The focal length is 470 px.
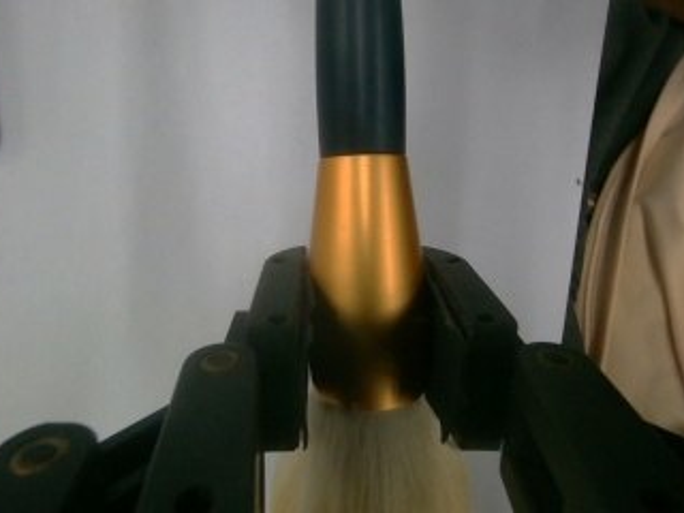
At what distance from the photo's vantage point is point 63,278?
14.4 centimetres

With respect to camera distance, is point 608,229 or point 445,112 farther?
point 608,229

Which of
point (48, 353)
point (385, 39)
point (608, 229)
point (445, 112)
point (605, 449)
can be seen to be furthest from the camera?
point (608, 229)

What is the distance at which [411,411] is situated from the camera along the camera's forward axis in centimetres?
7.9

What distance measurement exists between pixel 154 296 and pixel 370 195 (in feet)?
0.343

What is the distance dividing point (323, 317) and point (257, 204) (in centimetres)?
9.0

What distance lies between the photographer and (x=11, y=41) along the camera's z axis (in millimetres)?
140

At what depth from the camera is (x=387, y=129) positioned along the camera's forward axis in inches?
2.91

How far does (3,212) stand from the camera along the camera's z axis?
14.0 cm

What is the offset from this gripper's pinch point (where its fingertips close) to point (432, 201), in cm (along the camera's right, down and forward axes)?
(2.9, -2.8, 5.9)

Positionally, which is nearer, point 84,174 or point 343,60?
point 343,60

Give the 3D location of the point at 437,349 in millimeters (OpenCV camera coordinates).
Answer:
(15, 15, 76)

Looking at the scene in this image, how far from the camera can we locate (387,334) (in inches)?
2.94

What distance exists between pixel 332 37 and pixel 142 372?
125mm

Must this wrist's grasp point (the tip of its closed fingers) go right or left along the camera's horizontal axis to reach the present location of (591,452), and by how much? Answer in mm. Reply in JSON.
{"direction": "right", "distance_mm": 22}

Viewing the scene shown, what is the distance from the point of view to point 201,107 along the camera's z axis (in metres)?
0.154

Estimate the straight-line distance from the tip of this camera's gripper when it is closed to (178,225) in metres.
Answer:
0.073

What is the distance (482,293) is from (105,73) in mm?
139

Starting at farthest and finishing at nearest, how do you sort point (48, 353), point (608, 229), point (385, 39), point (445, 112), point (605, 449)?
point (608, 229)
point (445, 112)
point (48, 353)
point (385, 39)
point (605, 449)

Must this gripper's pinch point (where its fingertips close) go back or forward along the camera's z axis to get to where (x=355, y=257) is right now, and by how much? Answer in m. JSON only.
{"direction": "back", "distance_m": 0.040}

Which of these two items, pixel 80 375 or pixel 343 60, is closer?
pixel 343 60

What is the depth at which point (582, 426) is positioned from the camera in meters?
0.053

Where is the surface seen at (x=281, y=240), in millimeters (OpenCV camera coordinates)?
(-21, -6, 161)

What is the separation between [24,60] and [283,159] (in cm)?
8.7

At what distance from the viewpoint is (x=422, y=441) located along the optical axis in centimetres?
7.8

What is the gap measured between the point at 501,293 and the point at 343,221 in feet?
0.399

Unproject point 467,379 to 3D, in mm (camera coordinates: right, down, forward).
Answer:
(18, 17, 66)
